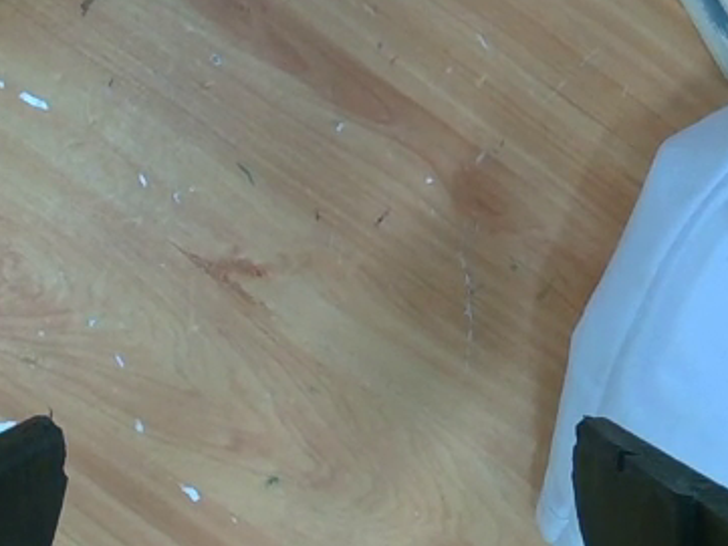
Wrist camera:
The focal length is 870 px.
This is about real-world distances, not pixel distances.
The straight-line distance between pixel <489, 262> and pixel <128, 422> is twelve centimetres.
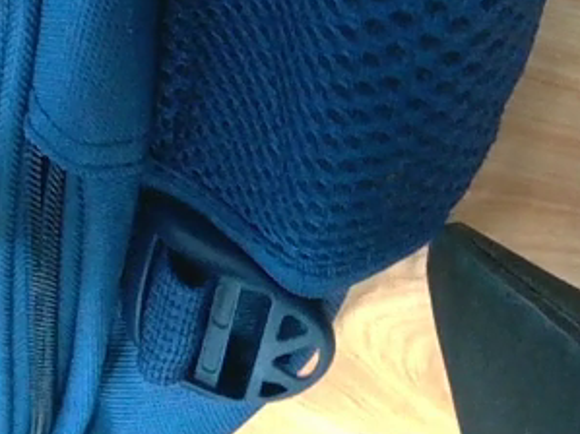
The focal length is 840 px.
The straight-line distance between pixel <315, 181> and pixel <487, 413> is four centimetres.
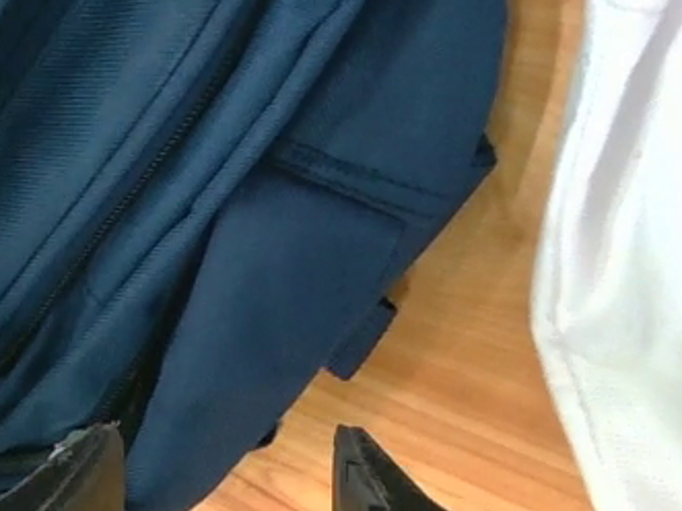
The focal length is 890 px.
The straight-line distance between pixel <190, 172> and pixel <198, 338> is four centimetres.
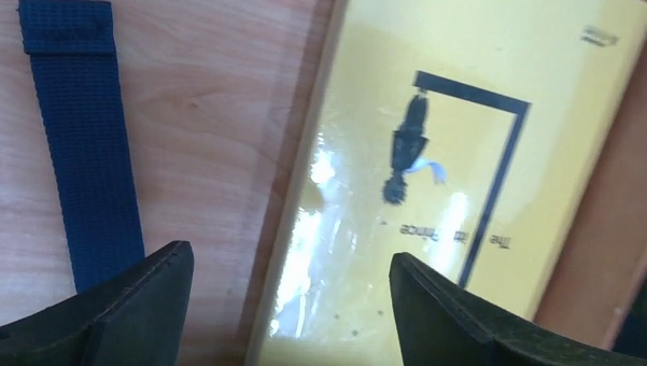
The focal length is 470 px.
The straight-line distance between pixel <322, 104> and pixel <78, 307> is ten centimetres.
